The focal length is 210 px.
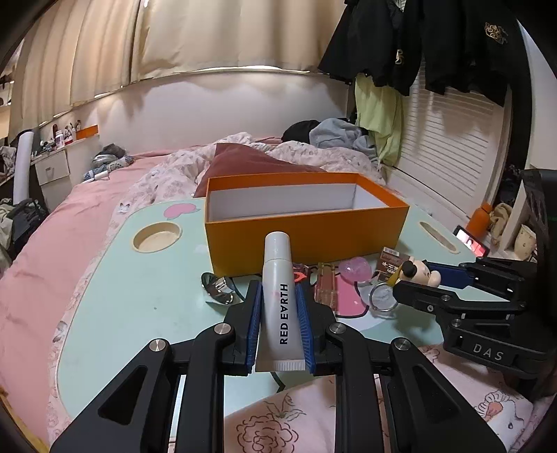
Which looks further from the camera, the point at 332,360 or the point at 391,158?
the point at 391,158

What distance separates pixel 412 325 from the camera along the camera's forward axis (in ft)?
0.547

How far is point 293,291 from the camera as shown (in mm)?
107

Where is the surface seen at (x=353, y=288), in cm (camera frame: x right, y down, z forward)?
(8.1, 5.7, 21.3)

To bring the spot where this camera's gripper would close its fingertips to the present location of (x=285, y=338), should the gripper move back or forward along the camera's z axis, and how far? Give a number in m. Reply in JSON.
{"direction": "back", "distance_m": 0.043}

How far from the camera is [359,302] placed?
19.6 centimetres

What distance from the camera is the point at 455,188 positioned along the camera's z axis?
0.663 m

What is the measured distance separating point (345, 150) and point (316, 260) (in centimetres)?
105.5

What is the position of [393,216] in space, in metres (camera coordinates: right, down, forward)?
(0.141, -0.021, 0.233)

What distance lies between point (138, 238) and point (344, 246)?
0.291m

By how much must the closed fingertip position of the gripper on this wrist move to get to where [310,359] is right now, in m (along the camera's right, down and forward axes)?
(0.012, 0.009, -0.066)

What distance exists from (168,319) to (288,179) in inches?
9.61

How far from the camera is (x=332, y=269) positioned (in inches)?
8.50

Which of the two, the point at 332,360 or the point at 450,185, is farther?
the point at 450,185

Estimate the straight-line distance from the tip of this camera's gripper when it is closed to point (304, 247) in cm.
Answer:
9.7

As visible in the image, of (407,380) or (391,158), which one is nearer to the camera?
(407,380)

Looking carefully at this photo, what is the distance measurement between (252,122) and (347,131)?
1.895ft

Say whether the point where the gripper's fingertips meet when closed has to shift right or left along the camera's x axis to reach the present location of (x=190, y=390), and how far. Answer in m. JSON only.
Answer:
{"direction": "left", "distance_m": 0.023}

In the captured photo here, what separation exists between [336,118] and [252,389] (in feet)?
4.532

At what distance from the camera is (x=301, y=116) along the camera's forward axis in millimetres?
1230

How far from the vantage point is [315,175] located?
31.9 centimetres

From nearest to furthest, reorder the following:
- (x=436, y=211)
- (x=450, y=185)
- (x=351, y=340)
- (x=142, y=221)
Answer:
(x=351, y=340)
(x=142, y=221)
(x=450, y=185)
(x=436, y=211)

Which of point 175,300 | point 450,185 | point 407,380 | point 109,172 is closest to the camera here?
point 407,380

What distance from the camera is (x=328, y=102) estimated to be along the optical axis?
3.915 ft

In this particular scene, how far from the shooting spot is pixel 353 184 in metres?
0.341

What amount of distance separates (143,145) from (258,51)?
0.905 meters

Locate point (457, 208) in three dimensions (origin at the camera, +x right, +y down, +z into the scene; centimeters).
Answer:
(76.3, -10.7, 66.9)
